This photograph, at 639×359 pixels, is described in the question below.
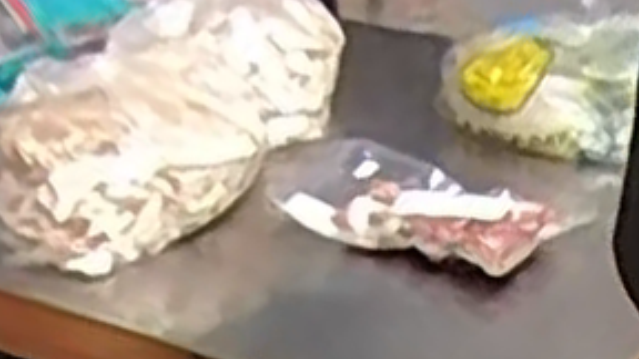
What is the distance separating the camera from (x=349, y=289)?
142.0cm

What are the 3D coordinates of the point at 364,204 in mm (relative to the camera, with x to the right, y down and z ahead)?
(43, 24, 1490)

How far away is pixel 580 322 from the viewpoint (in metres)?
1.37

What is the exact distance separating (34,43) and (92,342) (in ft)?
1.65

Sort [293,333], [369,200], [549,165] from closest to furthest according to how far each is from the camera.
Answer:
[293,333], [369,200], [549,165]

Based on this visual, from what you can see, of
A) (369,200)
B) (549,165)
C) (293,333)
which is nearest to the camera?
(293,333)

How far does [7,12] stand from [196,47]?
0.23m

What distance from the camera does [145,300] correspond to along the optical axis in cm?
141.5

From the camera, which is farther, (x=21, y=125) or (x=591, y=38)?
(x=591, y=38)

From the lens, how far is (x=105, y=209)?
1385 millimetres

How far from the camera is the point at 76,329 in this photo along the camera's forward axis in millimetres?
1297

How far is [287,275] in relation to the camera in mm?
1489

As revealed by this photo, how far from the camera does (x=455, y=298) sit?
4.402 feet

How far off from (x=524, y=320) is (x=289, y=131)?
46.1cm

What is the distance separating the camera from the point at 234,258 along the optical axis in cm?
149.7

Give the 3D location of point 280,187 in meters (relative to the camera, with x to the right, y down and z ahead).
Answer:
(-0.038, 0.008, 1.564)

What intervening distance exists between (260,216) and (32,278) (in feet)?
0.81

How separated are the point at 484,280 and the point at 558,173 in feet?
1.14

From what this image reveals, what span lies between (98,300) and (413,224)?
28.9 centimetres

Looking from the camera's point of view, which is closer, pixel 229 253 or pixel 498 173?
pixel 229 253

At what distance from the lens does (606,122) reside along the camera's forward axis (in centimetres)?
168.9

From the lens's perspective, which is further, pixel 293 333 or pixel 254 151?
pixel 254 151

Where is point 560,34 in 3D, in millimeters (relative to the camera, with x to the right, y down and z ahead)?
(273, -165, 1771)
